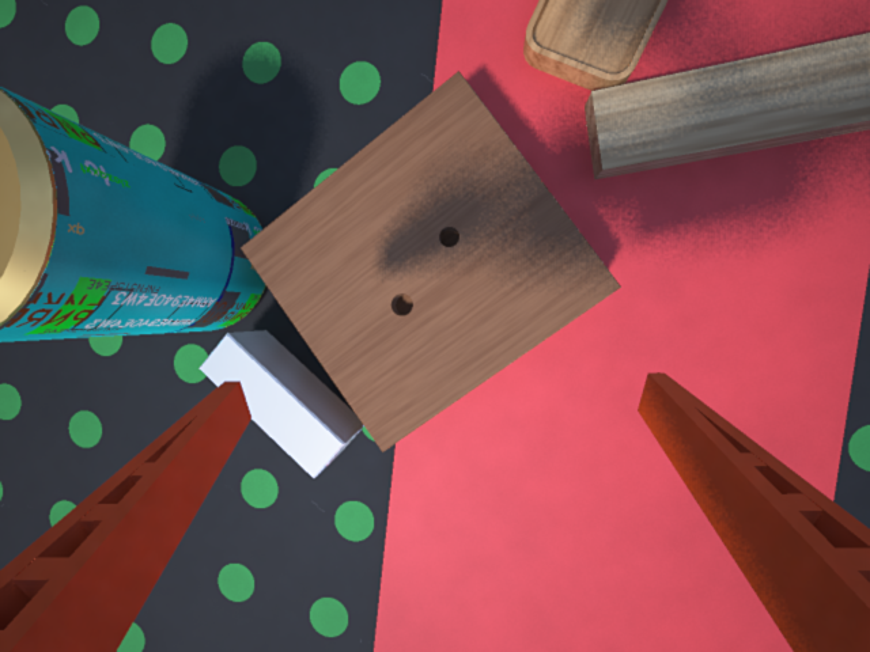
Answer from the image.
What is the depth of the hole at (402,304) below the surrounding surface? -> 0.9 cm.
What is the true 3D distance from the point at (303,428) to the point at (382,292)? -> 7.0 cm.
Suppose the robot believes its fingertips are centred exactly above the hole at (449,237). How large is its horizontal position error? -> 5.2 cm.
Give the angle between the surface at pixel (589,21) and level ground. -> 0°.
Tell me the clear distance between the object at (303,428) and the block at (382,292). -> 1.4 cm.
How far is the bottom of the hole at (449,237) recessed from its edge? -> 1.2 cm.
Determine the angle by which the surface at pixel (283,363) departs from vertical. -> 0°.
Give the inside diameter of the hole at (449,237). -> 0.8 cm.
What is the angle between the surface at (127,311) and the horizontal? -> 90°.
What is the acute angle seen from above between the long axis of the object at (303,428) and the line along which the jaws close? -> 43°.
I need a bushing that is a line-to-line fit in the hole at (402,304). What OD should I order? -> 0.9 cm.
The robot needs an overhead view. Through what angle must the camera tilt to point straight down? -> 7°.
